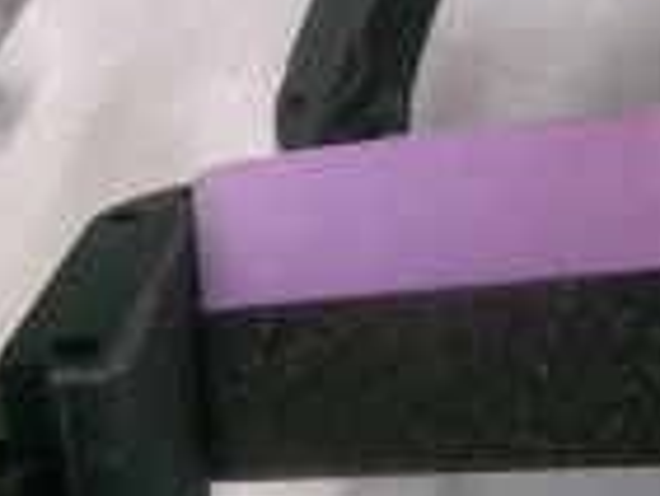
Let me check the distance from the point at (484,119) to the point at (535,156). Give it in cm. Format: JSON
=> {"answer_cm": 16.8}
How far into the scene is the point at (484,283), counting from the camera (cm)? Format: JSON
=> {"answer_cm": 9.7}
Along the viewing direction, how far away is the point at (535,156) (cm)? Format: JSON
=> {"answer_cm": 10.1}
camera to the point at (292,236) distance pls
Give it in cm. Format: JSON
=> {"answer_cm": 10.4}
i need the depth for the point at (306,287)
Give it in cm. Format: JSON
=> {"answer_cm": 10.2}
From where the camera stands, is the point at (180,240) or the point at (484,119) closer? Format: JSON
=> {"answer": "point at (180,240)"}
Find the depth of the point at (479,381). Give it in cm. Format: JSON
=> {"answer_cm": 10.0}
